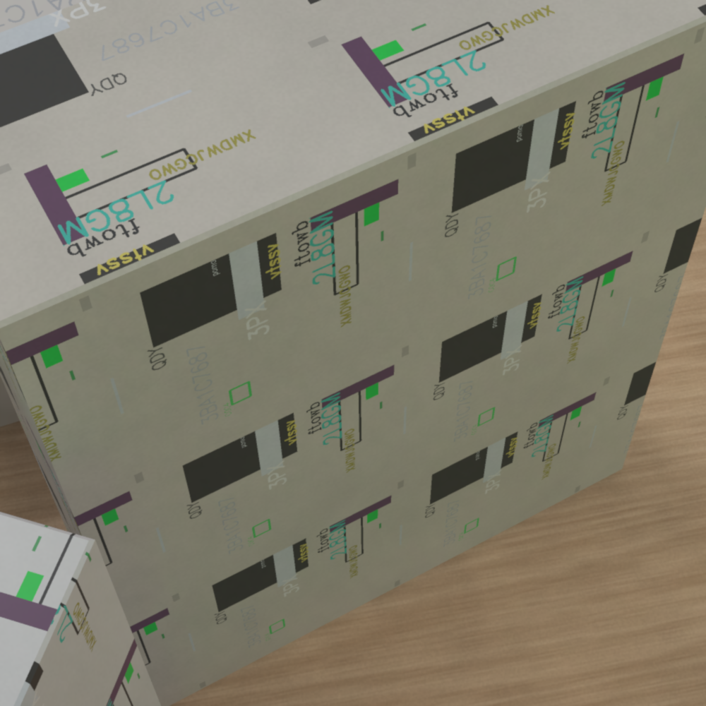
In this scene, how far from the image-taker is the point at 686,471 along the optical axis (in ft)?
1.431

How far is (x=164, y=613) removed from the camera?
0.348 meters

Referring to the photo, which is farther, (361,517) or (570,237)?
(361,517)

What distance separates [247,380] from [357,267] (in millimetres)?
33

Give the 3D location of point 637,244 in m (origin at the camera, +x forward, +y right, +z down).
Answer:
(0.323, 0.066, -0.025)

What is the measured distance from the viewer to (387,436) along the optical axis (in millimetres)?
334

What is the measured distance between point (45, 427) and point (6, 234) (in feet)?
0.129

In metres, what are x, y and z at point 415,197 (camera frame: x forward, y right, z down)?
(0.262, 0.012, -0.029)

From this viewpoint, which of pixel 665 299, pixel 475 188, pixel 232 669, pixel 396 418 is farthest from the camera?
pixel 232 669

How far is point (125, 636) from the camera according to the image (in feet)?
0.967

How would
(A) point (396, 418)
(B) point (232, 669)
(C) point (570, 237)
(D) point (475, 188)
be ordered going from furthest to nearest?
(B) point (232, 669) > (A) point (396, 418) > (C) point (570, 237) > (D) point (475, 188)

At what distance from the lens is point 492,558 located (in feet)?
1.382

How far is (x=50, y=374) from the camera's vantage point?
247 millimetres

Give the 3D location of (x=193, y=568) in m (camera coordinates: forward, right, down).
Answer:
(0.336, -0.038, 0.052)

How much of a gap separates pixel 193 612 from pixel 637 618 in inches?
5.36

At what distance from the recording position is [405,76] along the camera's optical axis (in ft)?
0.846

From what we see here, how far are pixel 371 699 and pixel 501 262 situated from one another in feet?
0.516

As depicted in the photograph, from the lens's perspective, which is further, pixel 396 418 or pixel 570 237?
pixel 396 418

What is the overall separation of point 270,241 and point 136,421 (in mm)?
49

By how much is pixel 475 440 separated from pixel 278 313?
0.108 metres

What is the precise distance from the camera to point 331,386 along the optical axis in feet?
0.989

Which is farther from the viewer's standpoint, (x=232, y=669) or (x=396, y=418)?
(x=232, y=669)

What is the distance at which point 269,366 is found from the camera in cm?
28.2
